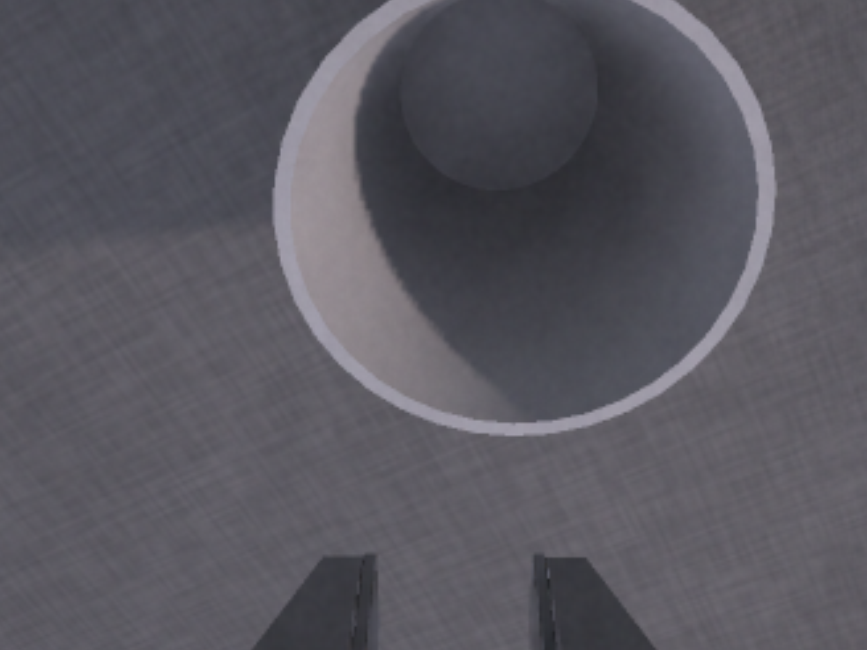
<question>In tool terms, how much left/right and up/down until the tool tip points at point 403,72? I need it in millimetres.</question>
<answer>left by 15 mm and up by 12 mm</answer>
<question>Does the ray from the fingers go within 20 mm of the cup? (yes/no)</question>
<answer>no</answer>
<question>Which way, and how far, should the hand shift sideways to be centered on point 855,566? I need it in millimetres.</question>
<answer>right by 153 mm</answer>
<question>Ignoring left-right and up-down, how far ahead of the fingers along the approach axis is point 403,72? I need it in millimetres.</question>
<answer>~191 mm</answer>
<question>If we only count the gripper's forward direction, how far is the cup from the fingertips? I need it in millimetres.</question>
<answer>~182 mm</answer>
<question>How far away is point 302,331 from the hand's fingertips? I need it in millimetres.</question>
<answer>~212 mm</answer>
